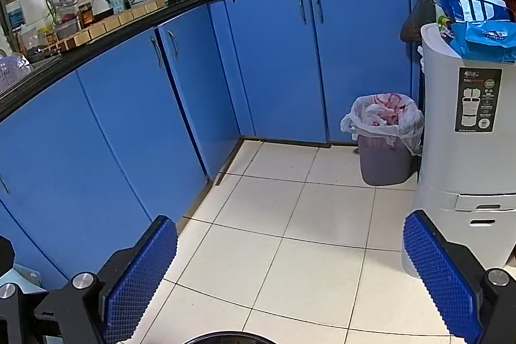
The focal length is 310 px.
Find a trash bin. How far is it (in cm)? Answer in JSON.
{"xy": [386, 123], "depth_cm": 107.7}
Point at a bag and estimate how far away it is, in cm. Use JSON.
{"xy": [491, 40], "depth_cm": 39.0}
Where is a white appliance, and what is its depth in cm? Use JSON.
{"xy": [494, 121], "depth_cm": 48.7}
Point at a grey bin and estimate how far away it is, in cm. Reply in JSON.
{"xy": [386, 164], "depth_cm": 113.8}
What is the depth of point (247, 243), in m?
1.062
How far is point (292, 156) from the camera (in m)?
1.466
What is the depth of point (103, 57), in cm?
76.4
